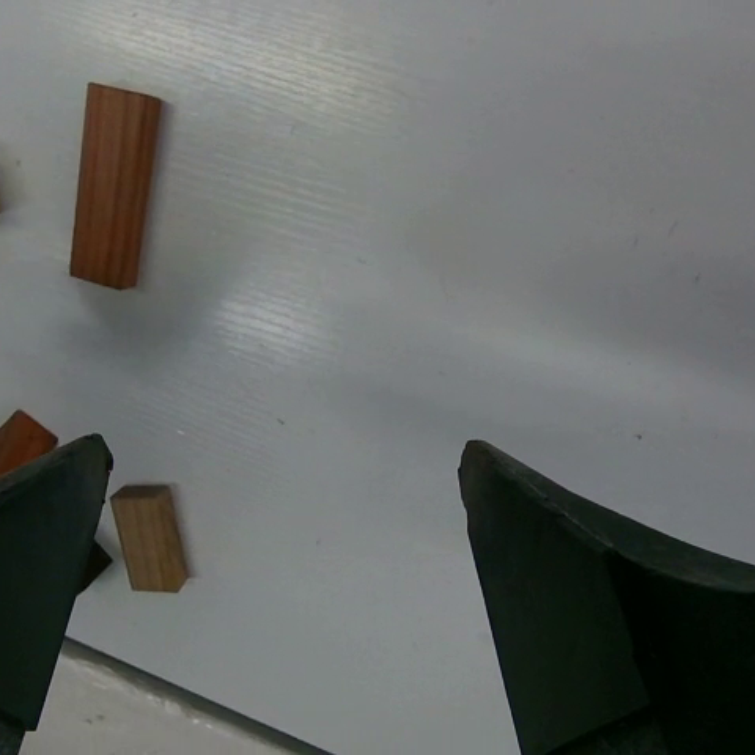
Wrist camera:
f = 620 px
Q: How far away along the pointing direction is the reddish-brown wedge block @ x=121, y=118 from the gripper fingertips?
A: 7.0 inches
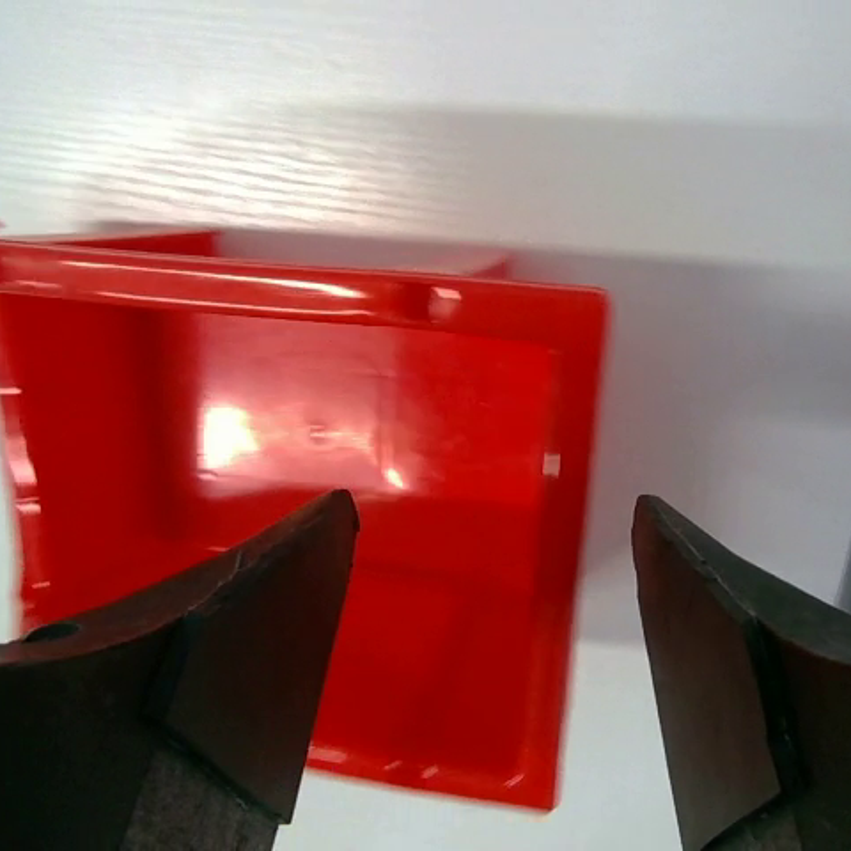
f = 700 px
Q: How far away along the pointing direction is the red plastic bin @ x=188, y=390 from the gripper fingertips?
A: 2.8 inches
